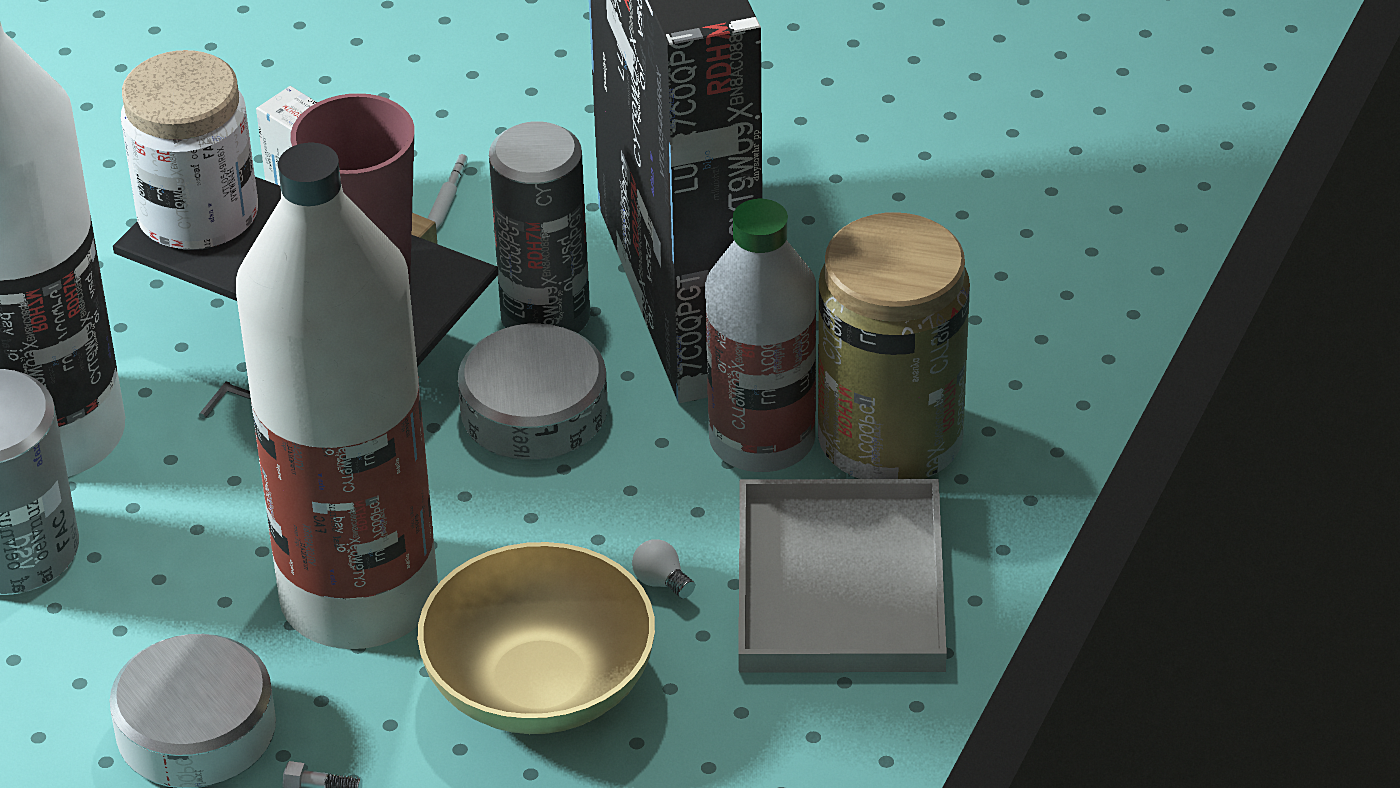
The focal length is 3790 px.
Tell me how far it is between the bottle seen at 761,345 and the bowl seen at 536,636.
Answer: ~0.20 m
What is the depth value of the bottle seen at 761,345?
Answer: ~2.09 m
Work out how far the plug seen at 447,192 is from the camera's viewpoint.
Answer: ~2.32 m
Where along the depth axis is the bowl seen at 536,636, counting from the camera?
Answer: ~2.06 m
